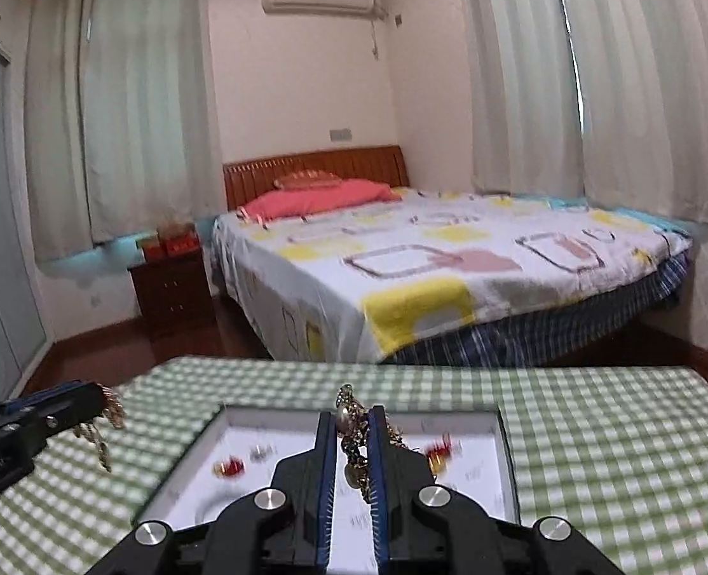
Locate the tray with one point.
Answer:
(477, 492)

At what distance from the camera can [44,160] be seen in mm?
1800

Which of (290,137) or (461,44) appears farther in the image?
(290,137)

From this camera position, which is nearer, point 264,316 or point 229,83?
point 264,316

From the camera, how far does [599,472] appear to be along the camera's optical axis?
29.9 cm

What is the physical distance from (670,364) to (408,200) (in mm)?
1692

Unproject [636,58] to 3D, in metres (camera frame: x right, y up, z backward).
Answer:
(1.135, 0.976, -1.064)

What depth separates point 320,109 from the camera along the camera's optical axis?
2.670 meters

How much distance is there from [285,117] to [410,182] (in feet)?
3.519

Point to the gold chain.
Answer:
(94, 436)

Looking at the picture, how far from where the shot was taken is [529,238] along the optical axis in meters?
1.053

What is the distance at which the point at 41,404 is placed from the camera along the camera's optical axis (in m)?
0.128

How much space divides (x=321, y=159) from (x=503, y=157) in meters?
1.291

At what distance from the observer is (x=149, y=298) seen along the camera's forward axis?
2.063 meters

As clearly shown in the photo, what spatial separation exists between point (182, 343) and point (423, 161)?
2.058 m

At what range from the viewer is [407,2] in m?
2.384

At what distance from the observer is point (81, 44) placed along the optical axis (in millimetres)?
1706

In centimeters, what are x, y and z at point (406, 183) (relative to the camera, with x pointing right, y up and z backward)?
(41.2, 82.4, -300.3)

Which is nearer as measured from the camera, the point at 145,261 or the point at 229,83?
the point at 145,261
